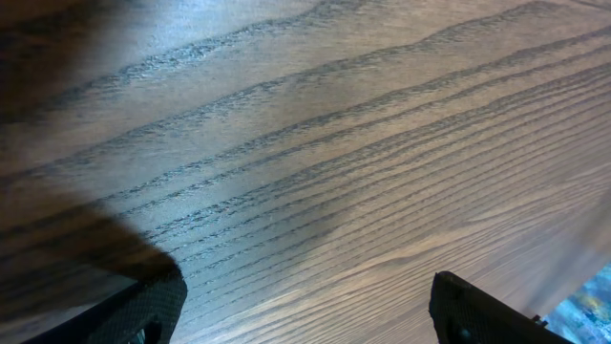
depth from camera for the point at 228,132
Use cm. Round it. Estimated at 8 cm.
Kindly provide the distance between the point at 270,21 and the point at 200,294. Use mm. ~89 mm
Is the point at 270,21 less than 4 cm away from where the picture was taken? No
